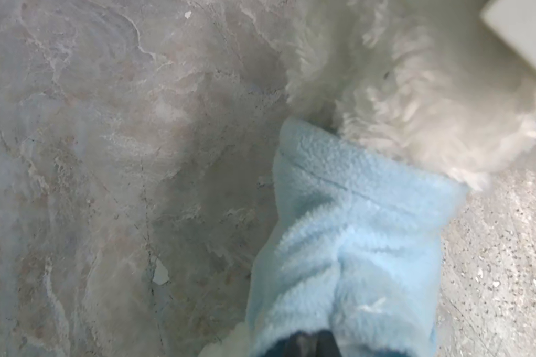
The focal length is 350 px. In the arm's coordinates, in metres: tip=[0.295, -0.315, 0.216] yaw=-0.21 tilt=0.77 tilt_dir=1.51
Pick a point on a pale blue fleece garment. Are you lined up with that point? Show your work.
Pale blue fleece garment: at (347, 263)
Going straight down, the gripper lands at: (341, 289)
Gap right in the picture: about 0.012 m
Gap up in the picture: about 0.021 m
Picture right, in the arm's axes = (cos(yaw), sin(yaw)) = (cos(-0.21), sin(-0.21)) = (0.978, -0.208)
Picture up, in the arm's axes = (-sin(yaw), cos(yaw)) = (0.208, 0.978)
Move = gap right * picture right + gap up * picture up = 0.012 * (0.978, -0.208) + 0.021 * (0.208, 0.978) = (0.016, 0.018) m
Target = tip + move = (0.295, -0.315) + (0.016, 0.018) = (0.311, -0.297) m
Length of the move = sqrt(0.016^2 + 0.018^2) = 0.024 m
Lined up (within 0.02 m)? 0.024 >= 0.02, so no
